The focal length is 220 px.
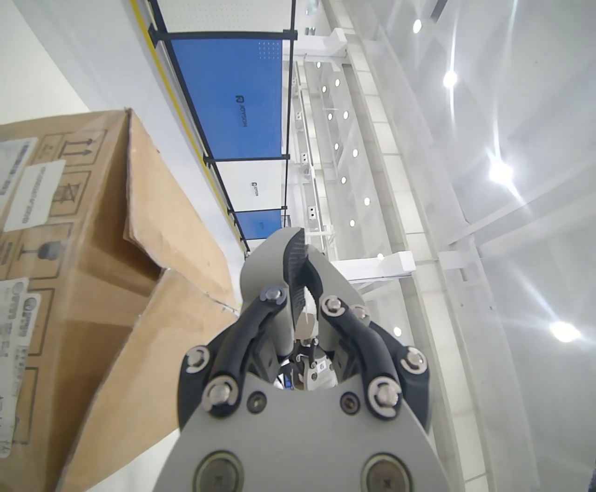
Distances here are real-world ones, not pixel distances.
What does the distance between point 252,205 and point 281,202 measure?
0.56 m

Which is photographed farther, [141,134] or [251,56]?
[251,56]

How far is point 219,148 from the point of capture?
9.203 ft

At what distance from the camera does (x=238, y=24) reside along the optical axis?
5.387 feet

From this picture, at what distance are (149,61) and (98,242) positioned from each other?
230.5cm

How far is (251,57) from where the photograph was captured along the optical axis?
1882 mm

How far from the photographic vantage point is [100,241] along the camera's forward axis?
0.440 ft

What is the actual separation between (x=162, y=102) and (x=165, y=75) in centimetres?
25.6

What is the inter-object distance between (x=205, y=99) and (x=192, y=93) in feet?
0.41

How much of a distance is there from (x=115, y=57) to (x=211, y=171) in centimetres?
196.1

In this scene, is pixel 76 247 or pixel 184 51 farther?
pixel 184 51

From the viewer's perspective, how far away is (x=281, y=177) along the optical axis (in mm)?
3506

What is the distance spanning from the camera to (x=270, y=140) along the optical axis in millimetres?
2796

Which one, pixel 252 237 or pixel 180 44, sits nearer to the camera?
pixel 180 44

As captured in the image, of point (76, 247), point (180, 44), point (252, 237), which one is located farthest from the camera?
point (252, 237)

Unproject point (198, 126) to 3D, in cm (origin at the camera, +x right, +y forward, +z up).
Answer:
(-120.2, 246.2, 134.4)

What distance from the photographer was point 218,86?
2080mm

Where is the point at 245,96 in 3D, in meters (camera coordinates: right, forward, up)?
(-0.606, 2.208, 1.516)

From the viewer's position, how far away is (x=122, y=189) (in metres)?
0.15

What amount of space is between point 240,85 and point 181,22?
64.5 centimetres

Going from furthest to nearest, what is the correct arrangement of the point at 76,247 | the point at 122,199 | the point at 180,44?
1. the point at 180,44
2. the point at 122,199
3. the point at 76,247

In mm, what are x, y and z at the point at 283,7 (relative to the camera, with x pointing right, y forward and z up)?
(-164, 1577, 1809)

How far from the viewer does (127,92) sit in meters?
1.37
